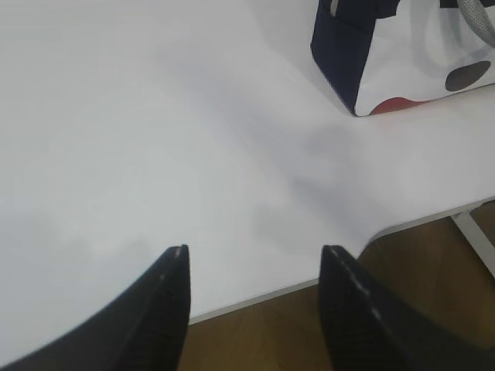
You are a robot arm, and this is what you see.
The grey webbing handle: how far above or below the gripper axis, as the wrist camera sees it?
Offset is 6.9 cm up.

Still short of the grey webbing handle after the jaws advance 60 cm straight ahead? Answer yes or no.
no

Can you see if the grey webbing handle is left of the fingertips? Answer yes or no.
no

